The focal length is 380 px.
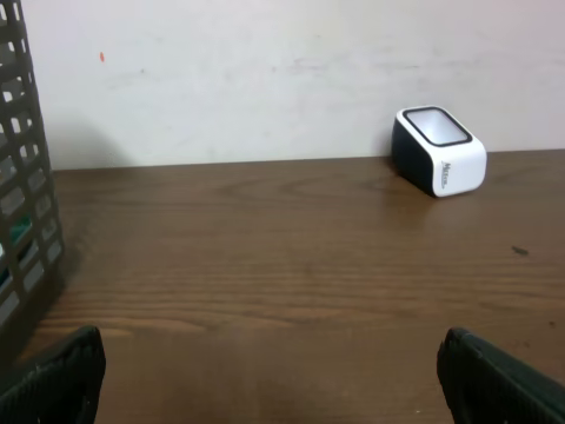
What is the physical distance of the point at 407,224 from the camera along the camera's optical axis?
1.495 feet

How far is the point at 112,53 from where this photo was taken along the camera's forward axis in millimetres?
511

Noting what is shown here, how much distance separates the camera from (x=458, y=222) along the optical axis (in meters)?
0.459

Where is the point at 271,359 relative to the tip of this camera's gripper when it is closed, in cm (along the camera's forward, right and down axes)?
(19.4, -0.4, 7.8)

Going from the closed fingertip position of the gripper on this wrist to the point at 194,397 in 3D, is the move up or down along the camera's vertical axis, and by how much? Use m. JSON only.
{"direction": "down", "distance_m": 0.095}

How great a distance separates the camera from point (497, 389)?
0.073 metres

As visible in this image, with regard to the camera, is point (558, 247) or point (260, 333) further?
point (558, 247)

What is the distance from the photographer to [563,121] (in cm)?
62.2

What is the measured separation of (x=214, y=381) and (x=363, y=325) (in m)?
0.128

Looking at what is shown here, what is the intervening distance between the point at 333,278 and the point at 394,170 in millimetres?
274

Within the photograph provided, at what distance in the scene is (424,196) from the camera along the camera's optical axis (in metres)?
0.513

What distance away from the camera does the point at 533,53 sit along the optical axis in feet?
1.843

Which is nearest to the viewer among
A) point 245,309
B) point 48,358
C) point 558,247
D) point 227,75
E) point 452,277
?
point 48,358

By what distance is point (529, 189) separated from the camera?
534mm

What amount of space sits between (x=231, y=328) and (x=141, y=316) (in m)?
0.080

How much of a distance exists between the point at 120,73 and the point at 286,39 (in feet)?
0.774

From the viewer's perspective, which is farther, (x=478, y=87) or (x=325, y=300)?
(x=478, y=87)

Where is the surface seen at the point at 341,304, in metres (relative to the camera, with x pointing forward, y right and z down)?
(0.341, 0.052, 0.082)

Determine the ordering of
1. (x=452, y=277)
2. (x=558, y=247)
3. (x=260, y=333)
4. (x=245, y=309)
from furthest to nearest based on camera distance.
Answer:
(x=558, y=247) > (x=452, y=277) > (x=245, y=309) > (x=260, y=333)

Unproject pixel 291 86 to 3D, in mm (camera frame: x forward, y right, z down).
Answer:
(555, 12, -182)

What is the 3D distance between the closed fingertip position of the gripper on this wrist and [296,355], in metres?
0.213

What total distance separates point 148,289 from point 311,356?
0.540 ft

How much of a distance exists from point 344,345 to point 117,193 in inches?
14.75

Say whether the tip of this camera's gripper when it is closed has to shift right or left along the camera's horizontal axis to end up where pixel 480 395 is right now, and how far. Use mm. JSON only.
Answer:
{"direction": "right", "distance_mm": 45}

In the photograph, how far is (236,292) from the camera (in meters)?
0.353

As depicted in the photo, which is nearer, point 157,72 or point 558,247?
point 558,247

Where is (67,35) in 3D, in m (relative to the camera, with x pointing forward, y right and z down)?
(0.496, -0.287, -0.235)
